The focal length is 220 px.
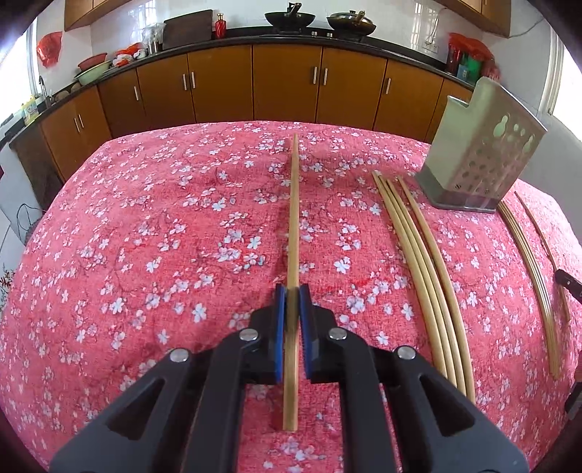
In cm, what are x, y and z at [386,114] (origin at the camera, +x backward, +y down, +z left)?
(-119.1, -79.4, -62.4)

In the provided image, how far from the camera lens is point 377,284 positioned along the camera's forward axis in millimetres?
140

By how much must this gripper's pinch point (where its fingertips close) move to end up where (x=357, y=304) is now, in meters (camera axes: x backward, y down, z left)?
(0.000, 0.007, -0.042)

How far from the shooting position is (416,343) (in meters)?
0.113

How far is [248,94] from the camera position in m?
1.120

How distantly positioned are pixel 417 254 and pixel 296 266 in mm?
96

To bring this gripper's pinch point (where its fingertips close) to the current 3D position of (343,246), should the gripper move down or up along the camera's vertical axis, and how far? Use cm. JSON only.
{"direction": "up", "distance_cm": 2.8}

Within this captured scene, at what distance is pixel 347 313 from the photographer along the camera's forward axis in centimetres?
12.7

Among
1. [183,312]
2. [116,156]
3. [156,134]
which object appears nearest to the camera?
[183,312]

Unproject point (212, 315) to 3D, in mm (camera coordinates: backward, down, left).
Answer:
(-120, 45, 45)

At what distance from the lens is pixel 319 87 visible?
108.5 cm

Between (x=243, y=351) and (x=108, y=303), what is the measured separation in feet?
0.400

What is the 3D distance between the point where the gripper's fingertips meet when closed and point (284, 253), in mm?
32

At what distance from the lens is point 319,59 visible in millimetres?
945

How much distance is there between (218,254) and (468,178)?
241 millimetres

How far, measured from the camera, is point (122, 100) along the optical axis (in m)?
1.008

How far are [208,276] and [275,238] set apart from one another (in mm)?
54

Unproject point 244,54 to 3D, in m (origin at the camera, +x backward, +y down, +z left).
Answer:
(-0.917, -1.018, 0.253)

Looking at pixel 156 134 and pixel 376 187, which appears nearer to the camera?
pixel 376 187

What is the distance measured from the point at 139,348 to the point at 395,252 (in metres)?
0.189

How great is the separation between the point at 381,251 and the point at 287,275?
7.4 cm

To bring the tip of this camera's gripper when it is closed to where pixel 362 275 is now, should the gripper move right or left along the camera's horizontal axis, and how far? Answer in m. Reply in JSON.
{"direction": "right", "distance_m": 0.049}

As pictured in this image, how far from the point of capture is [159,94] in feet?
3.415

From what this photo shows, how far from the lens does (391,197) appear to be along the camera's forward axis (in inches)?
7.57

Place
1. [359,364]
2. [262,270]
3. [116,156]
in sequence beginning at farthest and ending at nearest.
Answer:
[116,156] > [262,270] > [359,364]

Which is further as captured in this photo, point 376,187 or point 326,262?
point 376,187

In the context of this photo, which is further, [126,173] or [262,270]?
[126,173]
